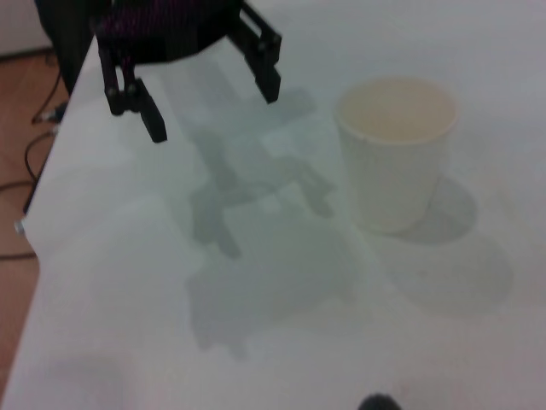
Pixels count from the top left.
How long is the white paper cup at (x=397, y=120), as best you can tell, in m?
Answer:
I'd guess 0.098 metres.
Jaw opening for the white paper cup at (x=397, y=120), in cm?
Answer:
I'd say 6.0 centimetres.
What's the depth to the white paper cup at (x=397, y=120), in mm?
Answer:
Somewhere near 335 millimetres.
